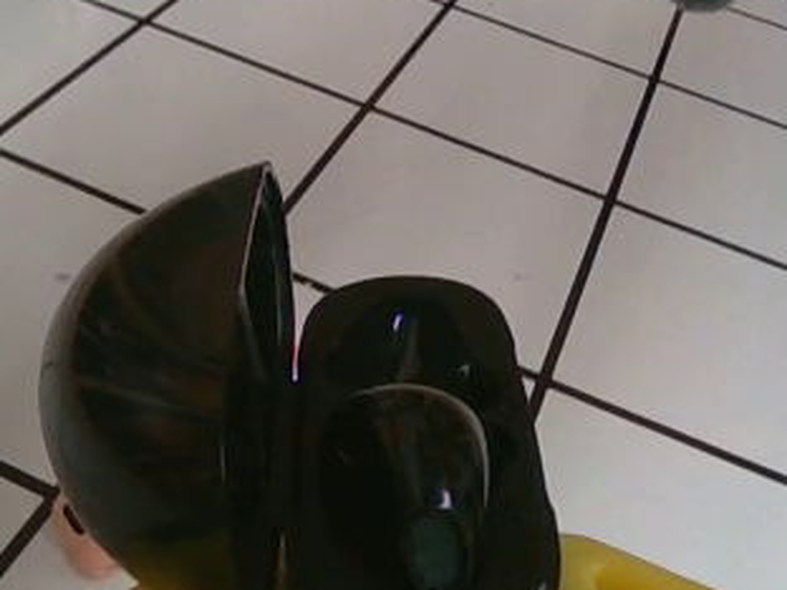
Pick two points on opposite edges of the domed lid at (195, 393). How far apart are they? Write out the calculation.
Physical size ~ 1.9 cm
Edge pixels: (41, 389), (290, 396)
Size in the image = sqrt((290 - 41)**2 + (396 - 389)**2) = 249 px
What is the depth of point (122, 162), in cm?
34.0
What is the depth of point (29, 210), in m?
0.31
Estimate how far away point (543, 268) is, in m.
0.34
